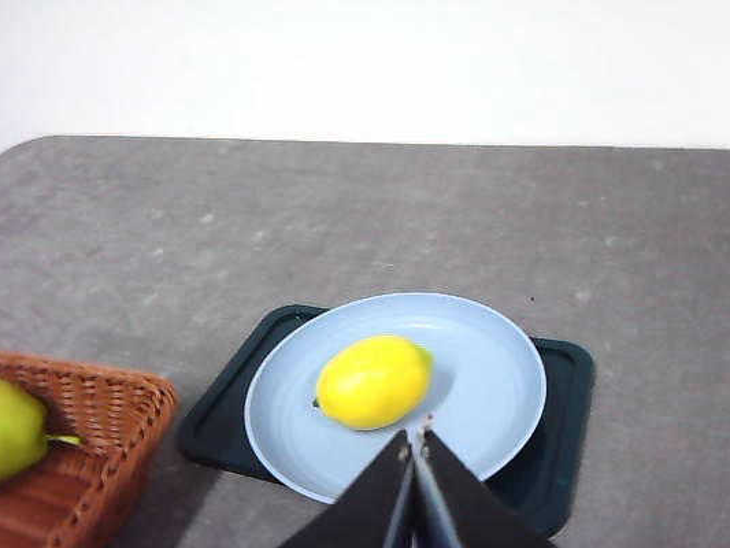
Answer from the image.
Looking at a transparency of this image from the side where it reads correctly, is the flat black tray seen at <560, 451> to the right or left?
Answer:
Right.
Which side of the flat black tray seen at <560, 451> do I nudge, right or left, so it ends up farther from the middle of the image?
Answer:
Left.
